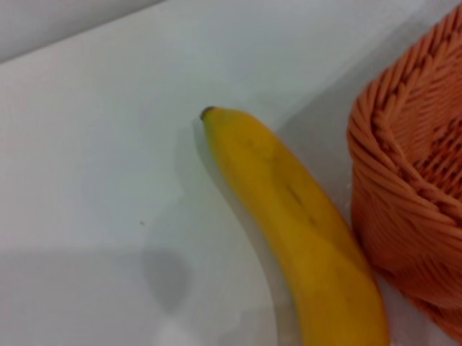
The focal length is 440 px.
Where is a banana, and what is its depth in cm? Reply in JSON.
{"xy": [304, 231], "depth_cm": 20.7}
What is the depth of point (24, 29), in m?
0.28
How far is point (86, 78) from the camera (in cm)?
27.6
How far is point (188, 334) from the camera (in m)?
0.21
